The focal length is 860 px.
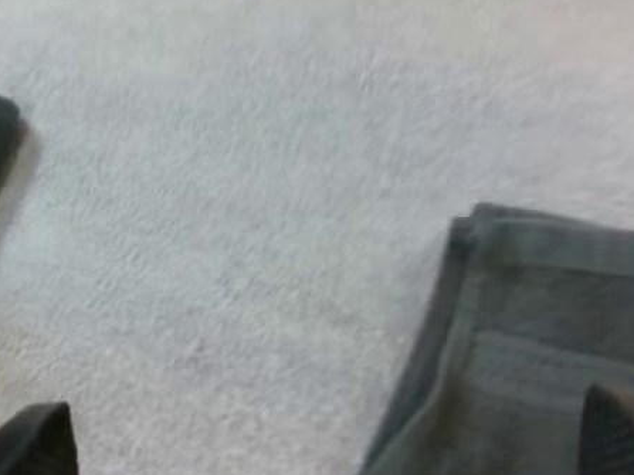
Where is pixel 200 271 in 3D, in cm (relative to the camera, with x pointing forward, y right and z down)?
(43.9, -6.0, 1.7)

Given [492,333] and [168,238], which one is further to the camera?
[168,238]

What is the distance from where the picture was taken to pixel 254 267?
0.426 metres

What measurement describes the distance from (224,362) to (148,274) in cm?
7.2

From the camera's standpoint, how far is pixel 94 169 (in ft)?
1.632

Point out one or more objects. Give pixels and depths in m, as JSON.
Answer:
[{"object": "cloth", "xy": [548, 384], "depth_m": 0.331}]

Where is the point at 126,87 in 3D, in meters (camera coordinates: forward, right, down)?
(0.511, -0.112, -0.089)

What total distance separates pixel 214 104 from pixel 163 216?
0.069m

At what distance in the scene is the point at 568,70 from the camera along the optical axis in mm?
394

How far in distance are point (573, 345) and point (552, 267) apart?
0.031 metres

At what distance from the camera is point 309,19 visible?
469 mm

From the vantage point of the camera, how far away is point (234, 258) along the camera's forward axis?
17.06 inches

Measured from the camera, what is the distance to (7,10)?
0.585 metres

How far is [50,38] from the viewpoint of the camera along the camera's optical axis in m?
0.556

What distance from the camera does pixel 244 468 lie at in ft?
1.274

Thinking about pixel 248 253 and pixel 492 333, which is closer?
pixel 492 333

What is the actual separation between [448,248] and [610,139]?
0.083 metres
